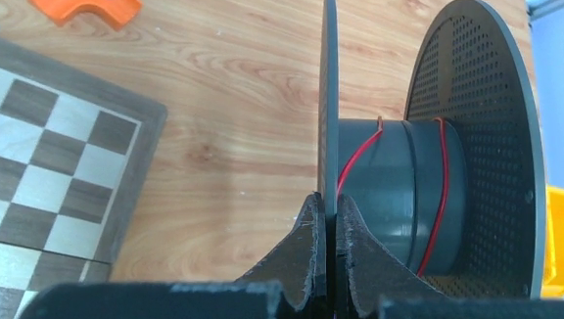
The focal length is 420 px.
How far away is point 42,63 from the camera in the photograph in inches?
14.09

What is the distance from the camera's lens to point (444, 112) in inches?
7.49

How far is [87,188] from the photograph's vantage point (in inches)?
14.06

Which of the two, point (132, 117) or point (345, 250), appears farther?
point (132, 117)

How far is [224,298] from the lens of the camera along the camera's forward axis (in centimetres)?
3.4

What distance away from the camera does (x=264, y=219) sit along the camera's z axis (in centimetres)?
45.7

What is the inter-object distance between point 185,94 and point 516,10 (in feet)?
2.43

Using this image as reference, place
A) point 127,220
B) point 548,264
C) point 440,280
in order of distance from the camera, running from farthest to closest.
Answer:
point 548,264 → point 127,220 → point 440,280

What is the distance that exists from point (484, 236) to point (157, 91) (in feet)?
1.15

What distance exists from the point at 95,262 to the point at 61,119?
116 mm

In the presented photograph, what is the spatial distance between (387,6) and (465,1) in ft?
1.57

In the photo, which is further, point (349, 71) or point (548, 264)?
point (548, 264)

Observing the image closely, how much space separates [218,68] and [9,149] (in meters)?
0.20

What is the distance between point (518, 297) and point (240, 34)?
42.0cm

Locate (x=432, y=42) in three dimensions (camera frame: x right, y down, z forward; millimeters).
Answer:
(77, -60, 210)

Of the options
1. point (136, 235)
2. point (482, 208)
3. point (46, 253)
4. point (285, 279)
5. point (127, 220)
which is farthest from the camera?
point (136, 235)

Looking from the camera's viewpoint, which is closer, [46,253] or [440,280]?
[440,280]

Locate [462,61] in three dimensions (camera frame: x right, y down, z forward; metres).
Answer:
(0.077, -0.042, 0.171)

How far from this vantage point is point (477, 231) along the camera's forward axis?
15.1 cm

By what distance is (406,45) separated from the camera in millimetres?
623

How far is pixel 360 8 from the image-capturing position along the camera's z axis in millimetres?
586

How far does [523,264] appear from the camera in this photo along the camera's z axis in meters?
0.12

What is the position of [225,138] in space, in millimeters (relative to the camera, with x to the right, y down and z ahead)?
(-57, -22, 452)
